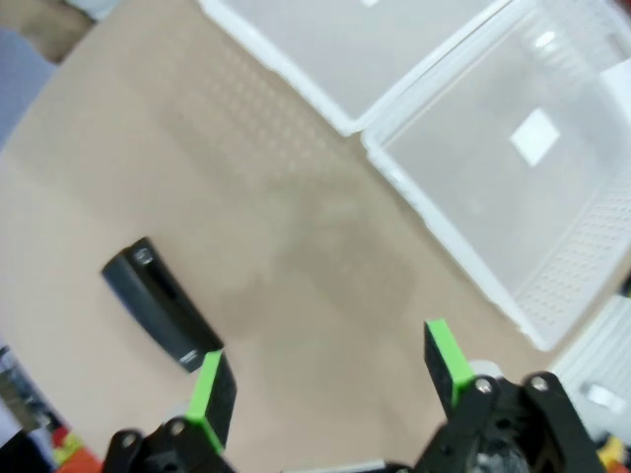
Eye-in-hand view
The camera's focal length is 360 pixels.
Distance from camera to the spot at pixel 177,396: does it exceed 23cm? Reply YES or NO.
YES
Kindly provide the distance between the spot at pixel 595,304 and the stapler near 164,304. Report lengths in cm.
41.8
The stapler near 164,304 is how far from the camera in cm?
25.5
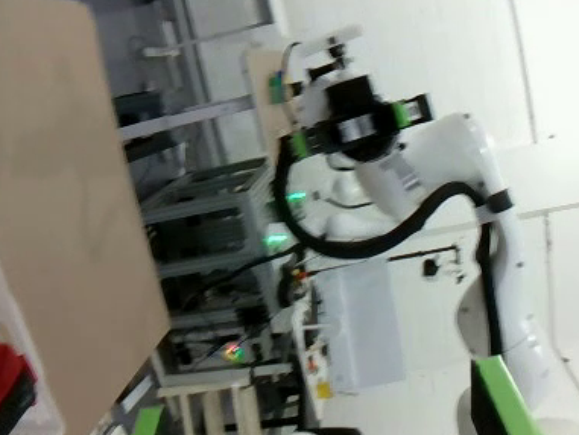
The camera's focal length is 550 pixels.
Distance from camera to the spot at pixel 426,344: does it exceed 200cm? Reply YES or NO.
YES
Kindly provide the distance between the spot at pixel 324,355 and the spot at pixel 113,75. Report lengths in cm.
185.2
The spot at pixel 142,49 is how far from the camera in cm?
331.3
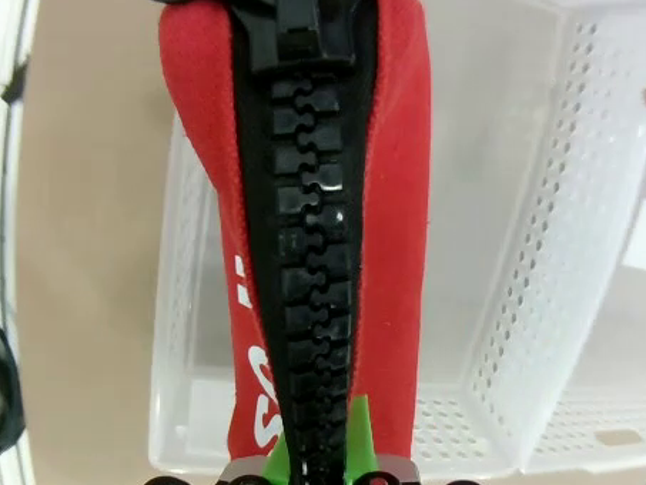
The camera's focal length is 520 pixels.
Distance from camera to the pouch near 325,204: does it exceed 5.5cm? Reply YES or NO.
YES
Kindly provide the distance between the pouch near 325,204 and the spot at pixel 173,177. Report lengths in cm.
11.6
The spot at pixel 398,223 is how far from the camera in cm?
13.8
